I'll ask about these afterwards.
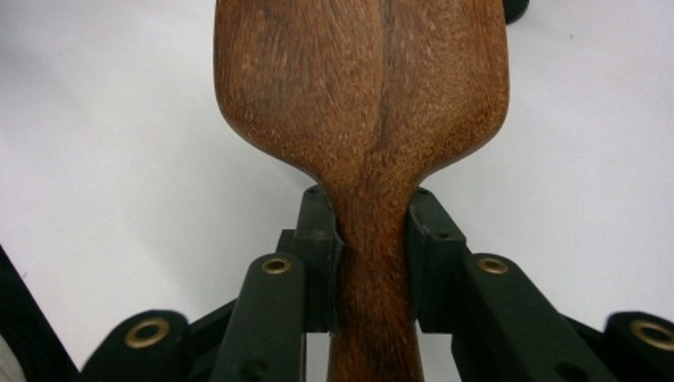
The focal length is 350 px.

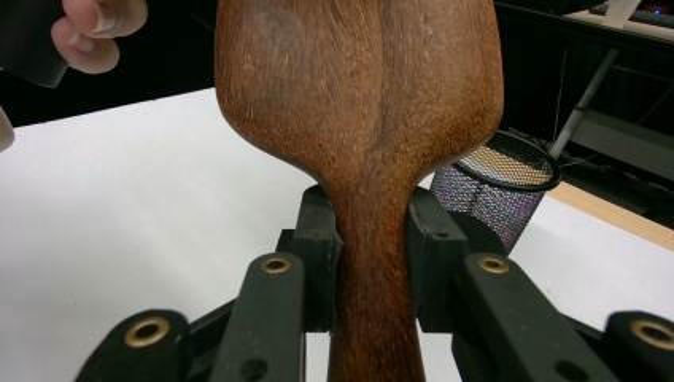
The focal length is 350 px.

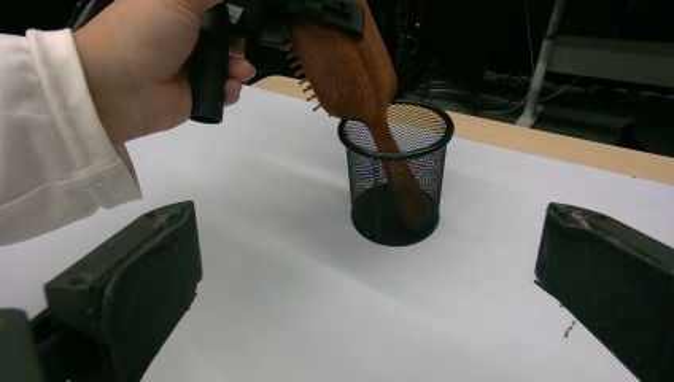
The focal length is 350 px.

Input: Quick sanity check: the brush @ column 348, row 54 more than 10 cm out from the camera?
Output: Yes.
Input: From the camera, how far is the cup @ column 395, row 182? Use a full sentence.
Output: From the lens, the cup @ column 395, row 182 is about 26.0 cm away.
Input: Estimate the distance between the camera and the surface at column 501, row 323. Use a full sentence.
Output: From where the picture was taken, the surface at column 501, row 323 is about 23.9 cm away.
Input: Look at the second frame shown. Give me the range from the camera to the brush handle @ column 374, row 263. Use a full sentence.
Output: The z-distance from the camera to the brush handle @ column 374, row 263 is 7.8 cm.
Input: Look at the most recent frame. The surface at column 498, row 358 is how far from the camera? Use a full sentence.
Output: The z-distance from the camera to the surface at column 498, row 358 is 22.1 cm.
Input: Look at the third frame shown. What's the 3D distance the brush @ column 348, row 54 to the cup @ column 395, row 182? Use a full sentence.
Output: The brush @ column 348, row 54 and the cup @ column 395, row 182 are 10.0 cm apart.
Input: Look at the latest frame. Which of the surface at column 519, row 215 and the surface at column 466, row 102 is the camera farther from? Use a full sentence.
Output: Checking the surface at column 519, row 215 against the surface at column 466, row 102, the farther from the camera turns out to be the surface at column 466, row 102.
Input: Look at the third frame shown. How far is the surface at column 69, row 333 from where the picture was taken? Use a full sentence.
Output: The camera is separated from the surface at column 69, row 333 by 5.6 cm.
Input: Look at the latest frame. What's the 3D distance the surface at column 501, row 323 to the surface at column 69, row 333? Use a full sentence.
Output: distance from the surface at column 501, row 323 to the surface at column 69, row 333 is roughly 25.2 cm
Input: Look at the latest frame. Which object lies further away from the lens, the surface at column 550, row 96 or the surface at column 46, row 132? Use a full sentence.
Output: Between the surface at column 550, row 96 and the surface at column 46, row 132, the one lying at greater depth is the surface at column 550, row 96.
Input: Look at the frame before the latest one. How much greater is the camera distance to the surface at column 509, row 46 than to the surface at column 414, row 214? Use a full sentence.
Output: Compared with the surface at column 414, row 214, the surface at column 509, row 46 is farther from the lens by 147.9 cm.
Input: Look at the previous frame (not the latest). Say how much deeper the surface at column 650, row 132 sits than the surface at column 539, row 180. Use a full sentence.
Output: The surface at column 650, row 132 is farther from the camera than the surface at column 539, row 180 by 112.4 cm.
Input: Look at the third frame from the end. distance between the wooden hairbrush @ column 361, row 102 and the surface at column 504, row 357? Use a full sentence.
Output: The real-world distance between the wooden hairbrush @ column 361, row 102 and the surface at column 504, row 357 is approximately 5.2 cm.
